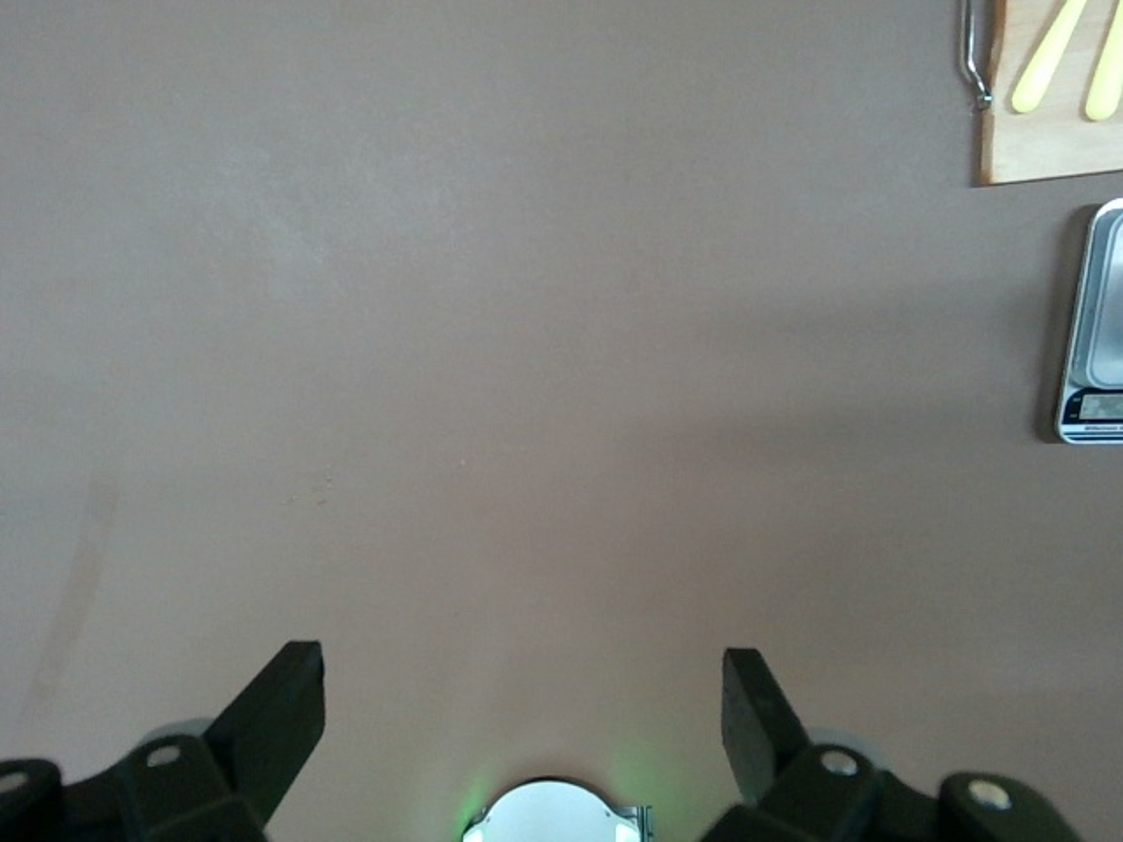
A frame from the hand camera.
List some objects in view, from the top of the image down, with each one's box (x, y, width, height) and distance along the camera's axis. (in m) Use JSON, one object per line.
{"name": "yellow utensil", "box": [1011, 0, 75, 112], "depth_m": 0.517}
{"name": "wooden tray", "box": [981, 0, 142, 184], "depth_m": 0.531}

